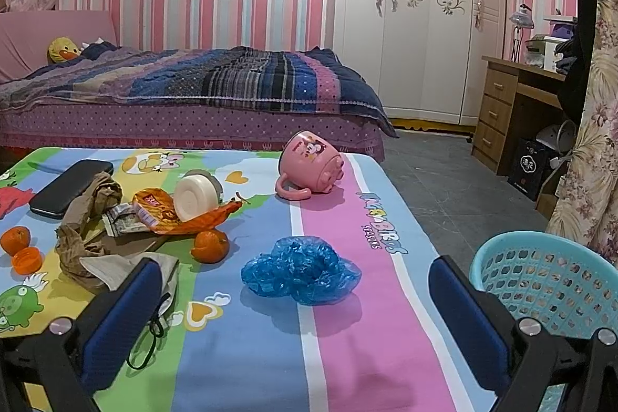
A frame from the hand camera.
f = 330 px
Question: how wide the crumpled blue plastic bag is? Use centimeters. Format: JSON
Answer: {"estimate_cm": 6.1}

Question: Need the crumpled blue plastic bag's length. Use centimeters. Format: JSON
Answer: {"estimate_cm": 9.8}

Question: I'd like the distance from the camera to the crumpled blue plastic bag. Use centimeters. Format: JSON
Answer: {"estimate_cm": 26.2}

